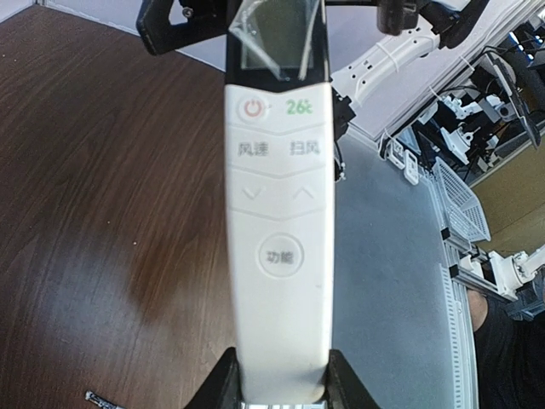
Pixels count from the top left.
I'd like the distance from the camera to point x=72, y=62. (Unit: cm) approx. 38.0 centimetres
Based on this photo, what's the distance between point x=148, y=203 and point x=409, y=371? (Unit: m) approx. 0.485 metres
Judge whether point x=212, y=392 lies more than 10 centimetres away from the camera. no
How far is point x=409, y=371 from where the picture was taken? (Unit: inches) approx. 16.0 inches
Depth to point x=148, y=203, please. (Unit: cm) approx. 34.2 centimetres
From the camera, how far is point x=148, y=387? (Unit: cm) approx. 23.6 centimetres
